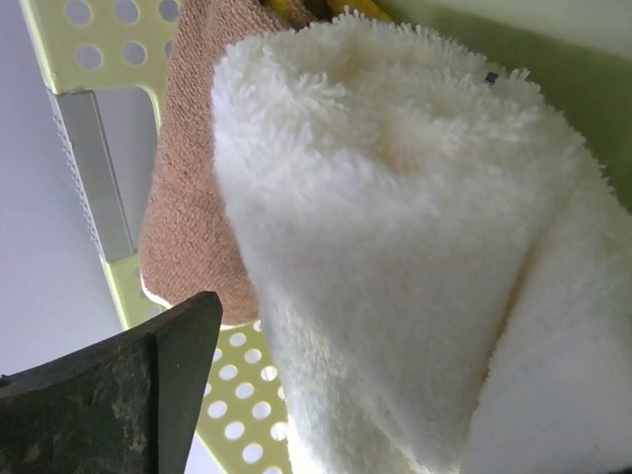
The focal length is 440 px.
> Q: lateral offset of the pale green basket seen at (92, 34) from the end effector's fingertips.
The horizontal offset in the image from the tool tip to the pale green basket is 3.4 inches to the left.
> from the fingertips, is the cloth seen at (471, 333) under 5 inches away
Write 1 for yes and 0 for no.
1
